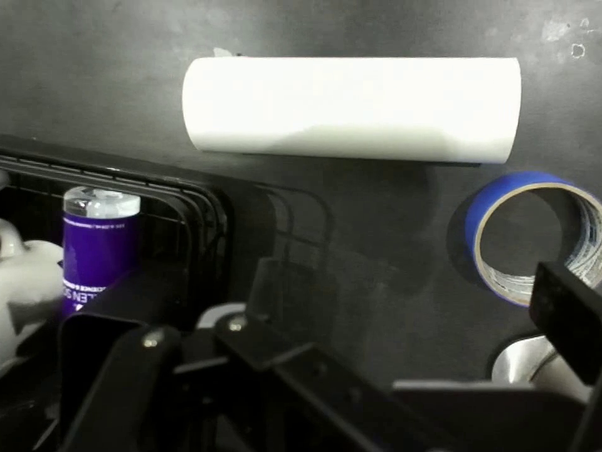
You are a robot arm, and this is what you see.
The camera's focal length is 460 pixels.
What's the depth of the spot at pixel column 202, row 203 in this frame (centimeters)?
33.6 centimeters.
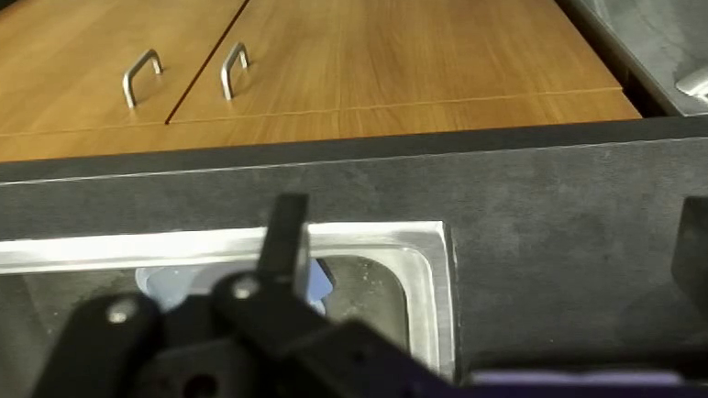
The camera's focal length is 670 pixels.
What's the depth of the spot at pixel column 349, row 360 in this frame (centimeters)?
9.1 centimeters.
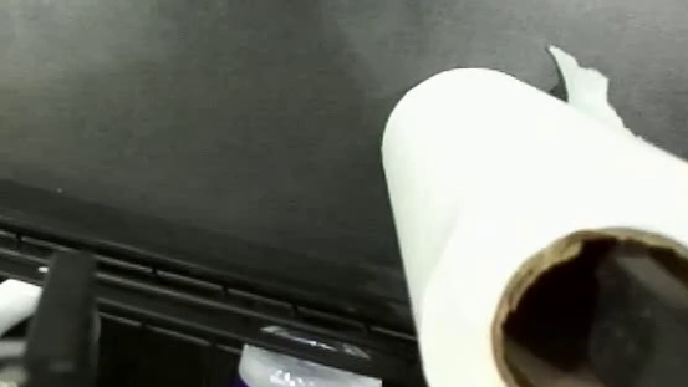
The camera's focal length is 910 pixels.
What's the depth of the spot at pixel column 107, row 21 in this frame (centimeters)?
36.7 centimeters.
